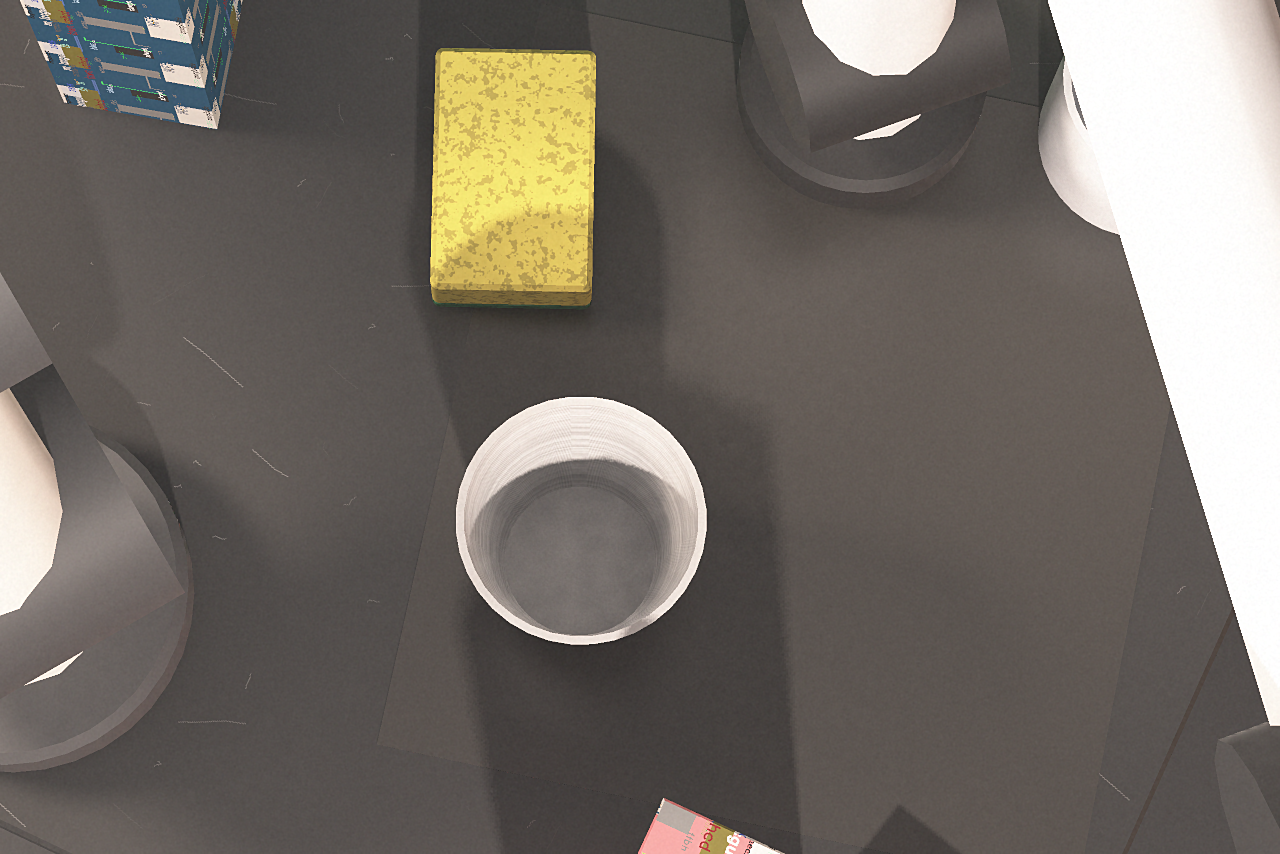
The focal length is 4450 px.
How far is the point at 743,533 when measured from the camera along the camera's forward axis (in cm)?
170.9

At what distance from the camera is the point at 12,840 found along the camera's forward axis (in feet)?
7.886

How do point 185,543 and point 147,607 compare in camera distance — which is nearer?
point 147,607

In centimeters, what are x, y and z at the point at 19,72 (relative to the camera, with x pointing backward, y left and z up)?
(-173.7, 24.2, 13.8)

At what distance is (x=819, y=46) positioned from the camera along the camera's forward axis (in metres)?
1.610

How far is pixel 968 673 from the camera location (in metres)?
1.701

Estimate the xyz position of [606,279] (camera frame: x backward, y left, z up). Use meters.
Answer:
(-1.726, 0.013, 0.057)

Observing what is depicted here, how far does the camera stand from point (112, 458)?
5.495 feet

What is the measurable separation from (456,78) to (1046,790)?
35.3 centimetres

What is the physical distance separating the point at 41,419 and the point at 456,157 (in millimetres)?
233

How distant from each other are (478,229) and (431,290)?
3.1 centimetres

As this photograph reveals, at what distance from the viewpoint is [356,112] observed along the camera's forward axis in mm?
1737

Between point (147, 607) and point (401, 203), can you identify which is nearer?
point (147, 607)

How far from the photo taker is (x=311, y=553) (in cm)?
170.5

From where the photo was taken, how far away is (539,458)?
5.452ft

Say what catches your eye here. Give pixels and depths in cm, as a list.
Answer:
- sponge (513, 178): 169.6 cm

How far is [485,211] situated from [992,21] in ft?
0.695
